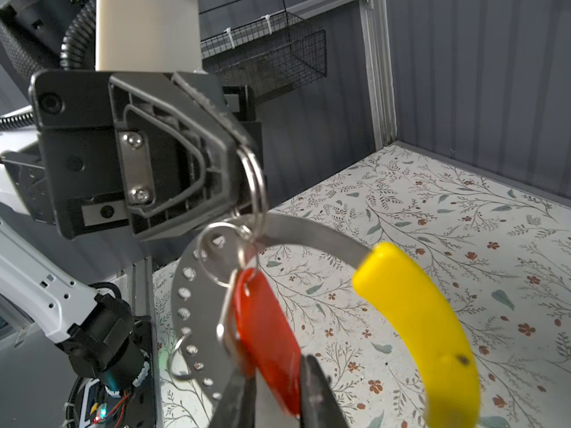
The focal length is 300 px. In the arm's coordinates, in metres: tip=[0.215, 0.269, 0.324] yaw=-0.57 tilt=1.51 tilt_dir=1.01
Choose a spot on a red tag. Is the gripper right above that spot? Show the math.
Red tag: at (282, 371)
Spot straight below the gripper: (274, 371)
Gap right in the image ≈ 0.003 m
Gap up in the image ≈ -0.001 m
Image right, in the arm's axes = (cos(yaw), sin(yaw)) = (cos(-0.57), sin(-0.57)) = (0.842, -0.540)
Image up, in the arm's axes = (-sin(yaw), cos(yaw)) = (0.540, 0.842)
Move = gap right * image right + gap up * image up = 0.003 * (0.842, -0.540) + (-0.001) * (0.540, 0.842) = (0.002, -0.002) m
Target = tip + move = (0.215, 0.269) + (0.002, -0.002) = (0.217, 0.267) m
Length of the move = sqrt(0.002^2 + (-0.002)^2) = 0.003 m
Lined up (within 0.02 m)? 0.003 < 0.02, so yes
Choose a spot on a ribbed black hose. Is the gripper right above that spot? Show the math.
Ribbed black hose: at (80, 32)
Spot straight below the gripper: (274, 371)
Gap right in the image ≈ -0.075 m
Gap up in the image ≈ 0.121 m
Image right, in the arm's axes = (cos(yaw), sin(yaw)) = (cos(-0.57), sin(-0.57)) = (0.842, -0.540)
Image up, in the arm's axes = (-sin(yaw), cos(yaw)) = (0.540, 0.842)
Move = gap right * image right + gap up * image up = -0.075 * (0.842, -0.540) + 0.121 * (0.540, 0.842) = (0.002, 0.142) m
Target = tip + move = (0.215, 0.269) + (0.002, 0.142) = (0.217, 0.411) m
Length of the move = sqrt(0.002^2 + 0.142^2) = 0.142 m
Lined up (within 0.02 m)? 0.142 >= 0.02, so no
